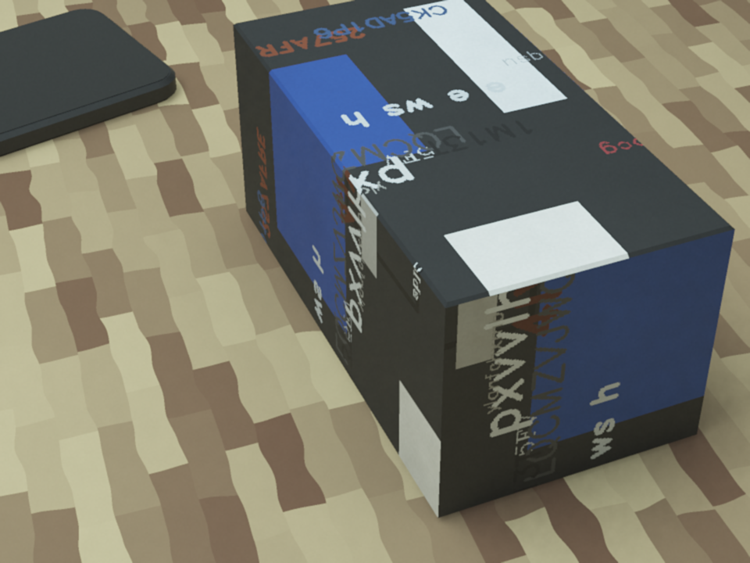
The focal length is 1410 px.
**How far is the box at (477, 242) away from the spot at pixel (390, 337) (centimetres)? Digits only.**
3.6

**How far is the spot at pixel (696, 210) away from the spot at pixel (500, 484) (centimetres)? Digits only.**
7.9

**How far is the spot at pixel (498, 176) away from the spot at pixel (243, 114) (centimetres)? Digits only.**
10.5

**How far is the spot at pixel (396, 303) away from the spot at pixel (714, 546) (centimetres)? Digits only.**
9.3

**Distance of the spot at pixel (396, 303) from the lens (centimetres)? Digits only.**
32.6

**How far does the camera sit from the spot at pixel (714, 546) (centimetres)? Digits only.**
33.0

**Check: the spot at pixel (390, 337) nearer than 80 centimeters to camera?**
yes

**Looking at this photo, what's the depth of the box at (477, 242) (centimetres)? Digits only.**
31.4

